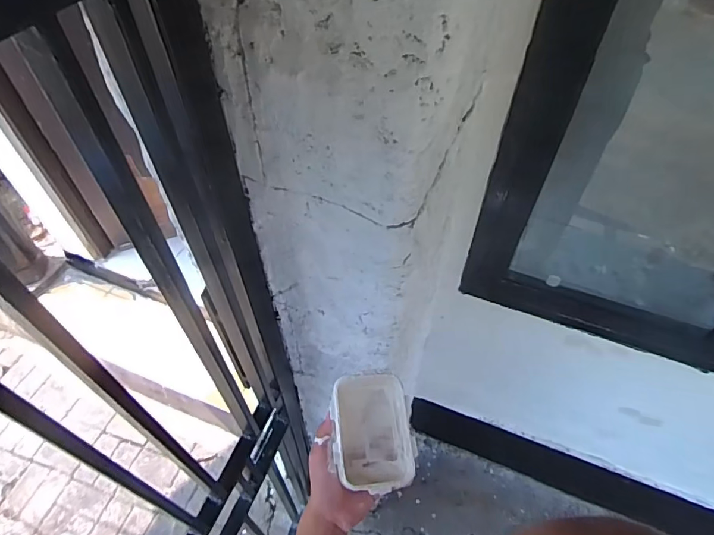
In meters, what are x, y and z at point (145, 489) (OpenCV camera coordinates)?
(-0.291, 0.306, 0.634)

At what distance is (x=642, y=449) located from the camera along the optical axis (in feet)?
4.65

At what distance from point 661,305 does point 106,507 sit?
2435 mm

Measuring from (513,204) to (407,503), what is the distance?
1.39m

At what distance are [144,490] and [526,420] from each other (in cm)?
141.3

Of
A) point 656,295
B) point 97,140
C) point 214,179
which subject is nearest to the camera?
point 97,140

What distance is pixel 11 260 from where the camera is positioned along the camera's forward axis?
210.2cm

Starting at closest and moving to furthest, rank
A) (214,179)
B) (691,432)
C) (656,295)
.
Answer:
(214,179) → (691,432) → (656,295)

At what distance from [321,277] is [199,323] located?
0.20 meters

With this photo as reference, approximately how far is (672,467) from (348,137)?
1527 mm

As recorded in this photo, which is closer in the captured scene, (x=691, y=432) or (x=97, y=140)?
(x=97, y=140)

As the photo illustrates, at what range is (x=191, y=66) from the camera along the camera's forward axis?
0.48 m

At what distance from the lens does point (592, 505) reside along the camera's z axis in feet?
5.69

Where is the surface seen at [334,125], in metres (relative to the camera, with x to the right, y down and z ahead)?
(-0.024, -0.154, 0.491)

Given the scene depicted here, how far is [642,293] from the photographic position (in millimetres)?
1967

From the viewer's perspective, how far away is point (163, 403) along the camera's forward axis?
2025mm

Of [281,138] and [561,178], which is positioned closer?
[281,138]

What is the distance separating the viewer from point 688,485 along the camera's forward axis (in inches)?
53.52

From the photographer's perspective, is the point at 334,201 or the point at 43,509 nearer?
the point at 334,201

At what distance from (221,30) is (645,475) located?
177.2 centimetres

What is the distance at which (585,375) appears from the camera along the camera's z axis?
4.820 feet

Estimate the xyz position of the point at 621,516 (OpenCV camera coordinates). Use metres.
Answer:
(0.975, 0.920, 1.645)

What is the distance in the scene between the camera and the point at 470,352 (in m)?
1.70
